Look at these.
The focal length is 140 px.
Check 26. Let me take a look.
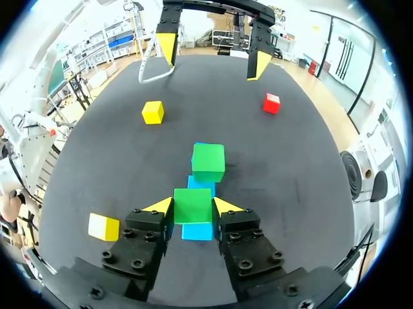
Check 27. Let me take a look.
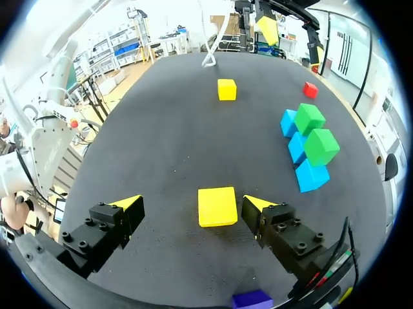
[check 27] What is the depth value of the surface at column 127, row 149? The depth is 18.3 cm.
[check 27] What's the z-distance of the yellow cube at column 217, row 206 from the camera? Around 9.8 cm.
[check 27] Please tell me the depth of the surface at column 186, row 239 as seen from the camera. I'd say 10.8 cm.
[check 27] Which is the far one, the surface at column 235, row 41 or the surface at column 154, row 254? Farther: the surface at column 235, row 41
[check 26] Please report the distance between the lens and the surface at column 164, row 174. 18.2 cm, roughly.
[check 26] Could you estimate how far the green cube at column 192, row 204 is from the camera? The green cube at column 192, row 204 sits about 9.6 cm away.
